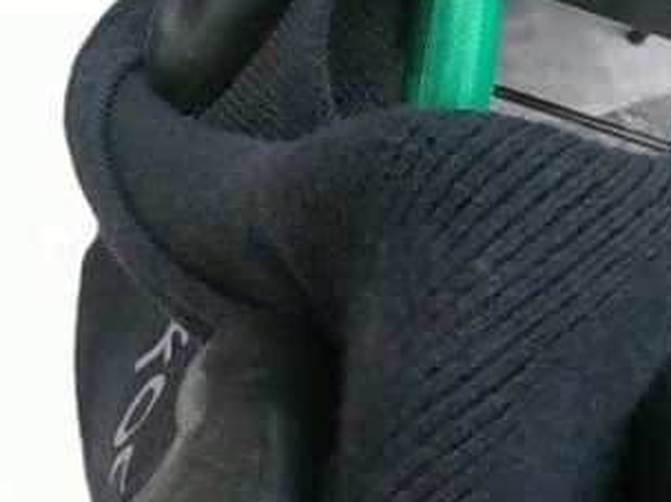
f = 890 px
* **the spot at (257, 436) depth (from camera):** 0.067m
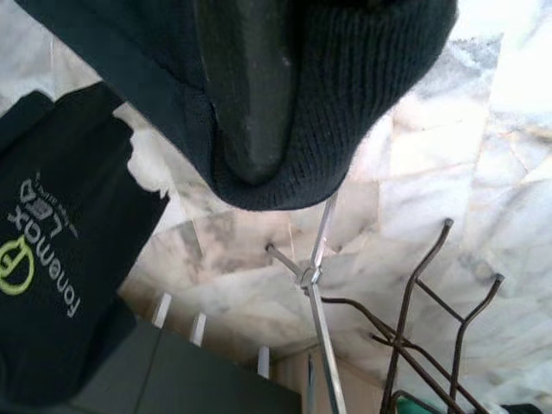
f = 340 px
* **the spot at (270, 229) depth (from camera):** 1.192m
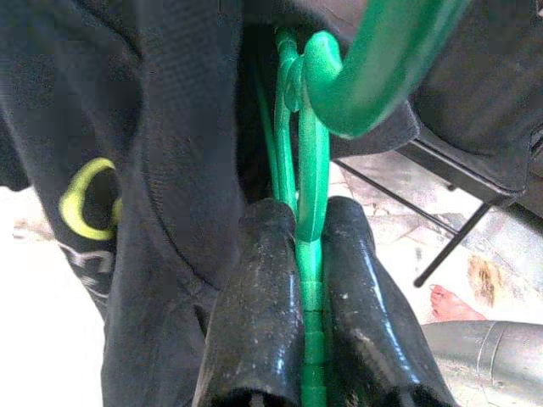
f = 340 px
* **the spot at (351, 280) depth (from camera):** 0.063m
